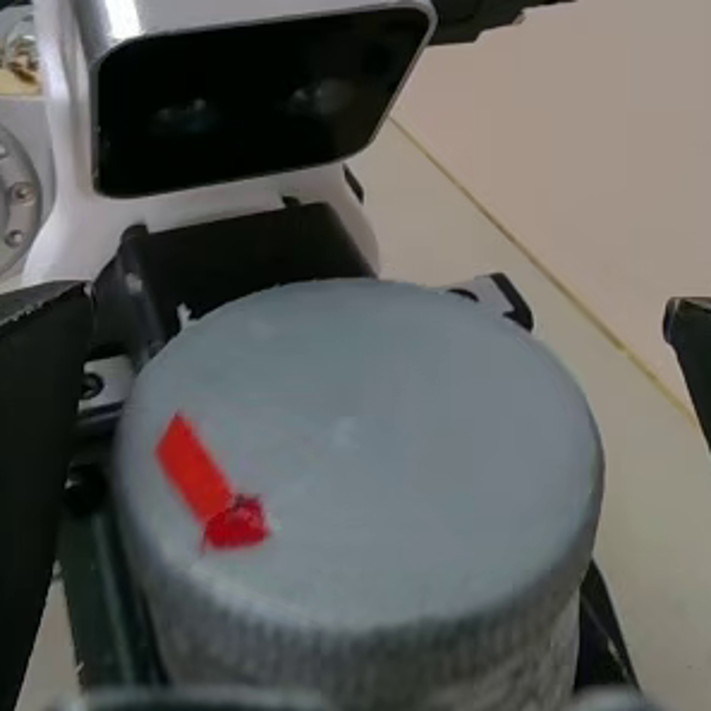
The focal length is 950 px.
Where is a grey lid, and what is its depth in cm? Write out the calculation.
Pixel: (412, 441)
Edges: (116, 484), (602, 484)
Apparent size = 602 − 116 = 486 px
Actual size ≈ 4.7 cm
Depth = focal length × actual size ÷ apparent size = 950 × 4.7 ÷ 486 = 9.2 cm
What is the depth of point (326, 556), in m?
0.081
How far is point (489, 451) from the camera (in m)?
0.091
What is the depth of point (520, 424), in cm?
9.4
